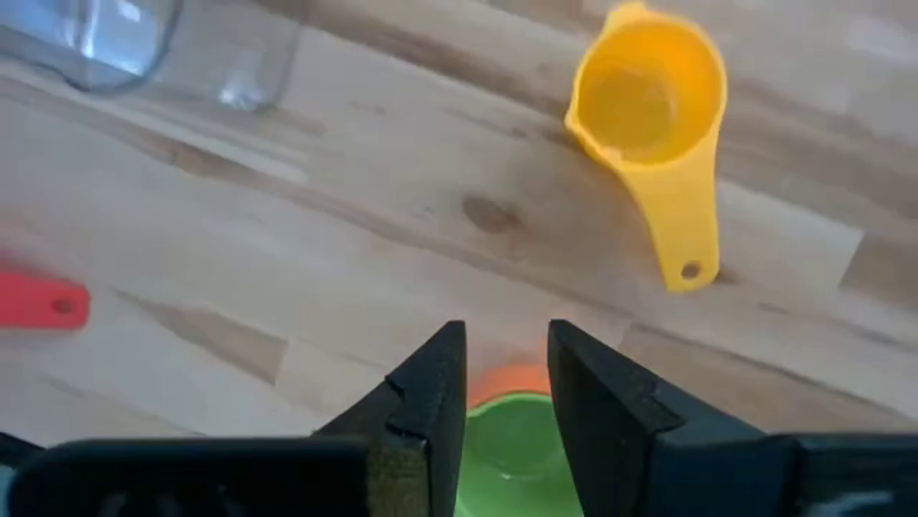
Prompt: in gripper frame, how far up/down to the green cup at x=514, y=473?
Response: Down 5.7 inches

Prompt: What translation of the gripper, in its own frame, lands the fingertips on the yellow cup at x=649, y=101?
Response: Right 3.5 inches / up 1.9 inches / forward 6.9 inches

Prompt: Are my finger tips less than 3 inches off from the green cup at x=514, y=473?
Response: No

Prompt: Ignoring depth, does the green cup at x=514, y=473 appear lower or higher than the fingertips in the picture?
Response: Lower

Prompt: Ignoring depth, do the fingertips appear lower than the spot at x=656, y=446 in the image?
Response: No

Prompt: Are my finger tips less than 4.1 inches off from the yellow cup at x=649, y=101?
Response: No

